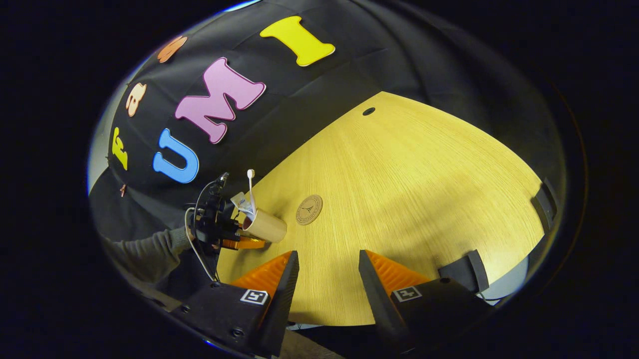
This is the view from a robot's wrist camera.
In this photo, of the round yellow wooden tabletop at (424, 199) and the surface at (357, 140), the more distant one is the surface at (357, 140).
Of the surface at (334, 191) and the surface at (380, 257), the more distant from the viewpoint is the surface at (334, 191).
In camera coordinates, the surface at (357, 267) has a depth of 22 centimetres.
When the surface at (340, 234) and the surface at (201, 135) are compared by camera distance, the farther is the surface at (201, 135).
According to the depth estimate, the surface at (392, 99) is 45 centimetres from the camera.
